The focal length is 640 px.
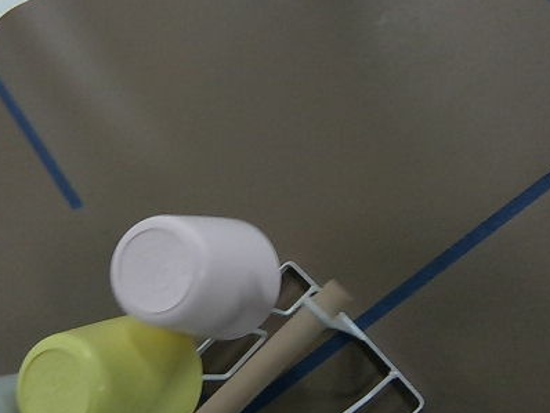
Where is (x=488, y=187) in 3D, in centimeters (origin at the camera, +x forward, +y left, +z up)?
(46.0, -15.2, 1.4)

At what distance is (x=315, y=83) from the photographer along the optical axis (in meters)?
0.51

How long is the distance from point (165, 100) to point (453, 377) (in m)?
0.31

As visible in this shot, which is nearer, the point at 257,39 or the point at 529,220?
the point at 529,220

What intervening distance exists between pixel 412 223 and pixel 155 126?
221 mm

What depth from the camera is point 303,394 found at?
45.3cm

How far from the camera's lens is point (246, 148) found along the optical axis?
50.5 centimetres

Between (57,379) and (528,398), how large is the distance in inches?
11.52

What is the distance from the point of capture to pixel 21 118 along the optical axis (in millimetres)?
554

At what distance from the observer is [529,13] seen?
1.592ft

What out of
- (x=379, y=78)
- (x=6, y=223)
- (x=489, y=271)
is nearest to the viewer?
(x=489, y=271)

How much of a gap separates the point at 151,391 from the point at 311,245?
17.5 cm

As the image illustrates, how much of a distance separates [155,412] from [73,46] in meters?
0.35

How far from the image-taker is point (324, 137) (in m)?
0.49

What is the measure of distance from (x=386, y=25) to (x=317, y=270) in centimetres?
20.2

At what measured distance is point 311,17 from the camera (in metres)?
0.52

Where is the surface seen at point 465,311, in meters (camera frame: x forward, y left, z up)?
(0.444, -0.130, -0.072)

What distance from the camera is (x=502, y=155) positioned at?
0.46 m

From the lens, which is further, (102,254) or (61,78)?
(61,78)

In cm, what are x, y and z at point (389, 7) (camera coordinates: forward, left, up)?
(50.9, -9.1, 16.0)

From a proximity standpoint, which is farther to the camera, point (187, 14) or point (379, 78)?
point (187, 14)

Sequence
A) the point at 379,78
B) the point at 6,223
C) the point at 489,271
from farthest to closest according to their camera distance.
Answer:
the point at 6,223 → the point at 379,78 → the point at 489,271

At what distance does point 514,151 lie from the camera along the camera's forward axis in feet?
1.52
